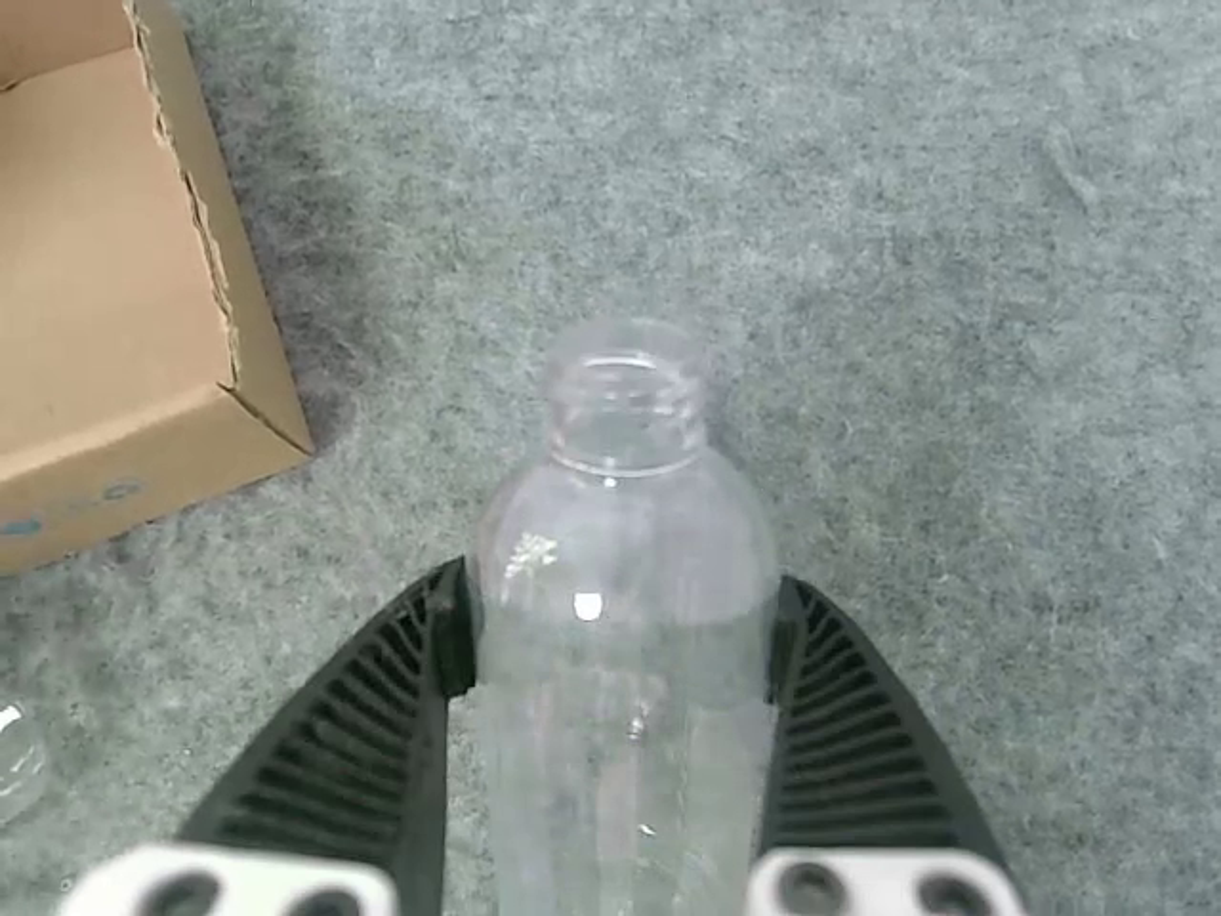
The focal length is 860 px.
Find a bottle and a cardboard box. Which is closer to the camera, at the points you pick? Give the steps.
Bottle: at (23, 752), depth ~ 21.3 cm
Cardboard box: at (128, 428), depth ~ 18.0 cm
Compare the depths: 18.0 < 21.3
Answer: cardboard box
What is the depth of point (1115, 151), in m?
0.264
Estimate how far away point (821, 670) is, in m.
0.108
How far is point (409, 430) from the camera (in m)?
0.240
